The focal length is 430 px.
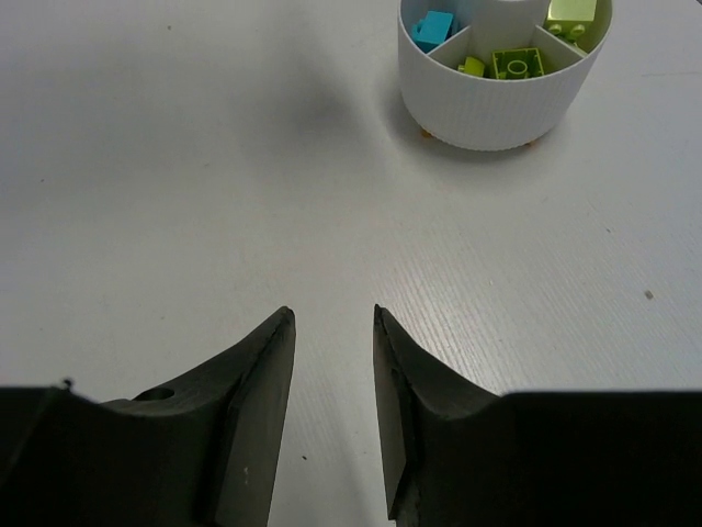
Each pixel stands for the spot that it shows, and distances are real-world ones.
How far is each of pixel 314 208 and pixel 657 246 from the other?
0.27 m

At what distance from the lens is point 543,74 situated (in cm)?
30.5

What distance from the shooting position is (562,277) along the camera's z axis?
320 mm

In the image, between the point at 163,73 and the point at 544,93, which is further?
the point at 163,73

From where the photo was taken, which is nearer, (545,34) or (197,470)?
(197,470)

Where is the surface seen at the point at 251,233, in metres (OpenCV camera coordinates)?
(-0.083, -0.031, 0.359)

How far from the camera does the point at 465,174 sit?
36.2 cm

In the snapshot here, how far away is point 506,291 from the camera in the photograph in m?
0.32

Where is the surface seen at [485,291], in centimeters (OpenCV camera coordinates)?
(10.0, 1.6, 32.1)

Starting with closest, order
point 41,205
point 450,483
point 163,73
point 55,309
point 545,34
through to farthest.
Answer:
point 450,483, point 545,34, point 55,309, point 41,205, point 163,73

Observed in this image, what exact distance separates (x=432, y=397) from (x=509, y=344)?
0.25 metres

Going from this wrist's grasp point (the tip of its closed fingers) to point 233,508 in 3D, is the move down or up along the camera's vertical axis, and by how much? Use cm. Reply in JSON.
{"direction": "down", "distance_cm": 2.6}

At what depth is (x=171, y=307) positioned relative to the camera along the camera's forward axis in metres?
0.34

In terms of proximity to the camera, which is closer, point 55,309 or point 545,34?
point 545,34

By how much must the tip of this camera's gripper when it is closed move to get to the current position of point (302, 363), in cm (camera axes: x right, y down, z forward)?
(-2.9, 5.2, 16.4)

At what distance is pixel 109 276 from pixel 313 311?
17.8 cm

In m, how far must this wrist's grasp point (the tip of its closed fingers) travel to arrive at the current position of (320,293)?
0.18

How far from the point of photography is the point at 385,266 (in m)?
0.34

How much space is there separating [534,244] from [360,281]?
138mm

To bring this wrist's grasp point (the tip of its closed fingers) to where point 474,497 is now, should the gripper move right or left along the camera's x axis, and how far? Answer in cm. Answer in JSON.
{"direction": "right", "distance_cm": 1.9}

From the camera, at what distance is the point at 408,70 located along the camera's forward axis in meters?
0.32

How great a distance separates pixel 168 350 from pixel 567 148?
36.4 cm

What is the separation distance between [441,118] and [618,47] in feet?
0.70

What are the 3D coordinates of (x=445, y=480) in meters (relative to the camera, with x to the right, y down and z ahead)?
(0.012, 0.027, 0.054)

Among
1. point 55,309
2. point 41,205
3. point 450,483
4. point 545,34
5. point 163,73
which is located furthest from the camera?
point 163,73

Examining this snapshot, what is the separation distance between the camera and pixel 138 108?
427 millimetres

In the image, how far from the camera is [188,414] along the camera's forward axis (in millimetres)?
58
